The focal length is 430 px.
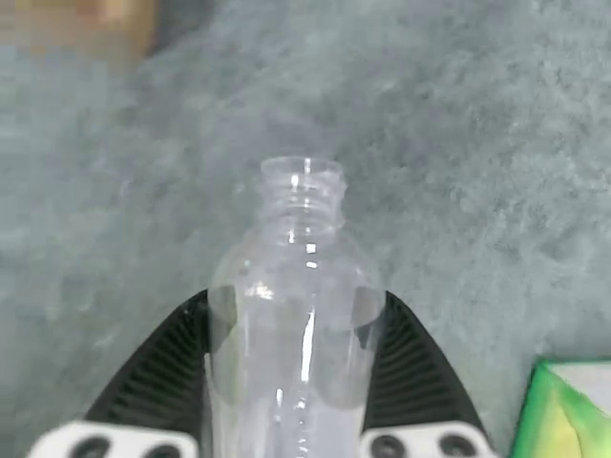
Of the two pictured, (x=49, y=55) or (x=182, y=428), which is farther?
(x=49, y=55)

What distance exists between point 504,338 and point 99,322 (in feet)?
0.663

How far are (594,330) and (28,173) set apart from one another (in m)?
0.293

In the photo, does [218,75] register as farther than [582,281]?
No

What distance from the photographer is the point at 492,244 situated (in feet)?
0.721

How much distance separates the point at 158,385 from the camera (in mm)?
91

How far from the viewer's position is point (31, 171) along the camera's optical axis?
0.552 feet

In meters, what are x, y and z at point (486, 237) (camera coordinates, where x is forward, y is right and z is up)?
(0.218, 0.087, -0.003)

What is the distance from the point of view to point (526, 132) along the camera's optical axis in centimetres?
21.0

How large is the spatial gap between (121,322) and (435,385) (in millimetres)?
146

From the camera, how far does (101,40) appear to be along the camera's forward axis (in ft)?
0.538

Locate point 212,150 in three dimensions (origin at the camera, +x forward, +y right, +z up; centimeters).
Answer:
(18.1, -4.3, 3.4)

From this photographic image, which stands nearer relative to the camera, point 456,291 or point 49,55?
point 49,55

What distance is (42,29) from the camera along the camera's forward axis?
159 mm

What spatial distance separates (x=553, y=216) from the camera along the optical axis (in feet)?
0.734

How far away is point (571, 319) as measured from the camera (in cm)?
24.1

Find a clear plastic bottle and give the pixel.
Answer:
(305, 239)

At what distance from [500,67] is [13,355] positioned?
249 millimetres
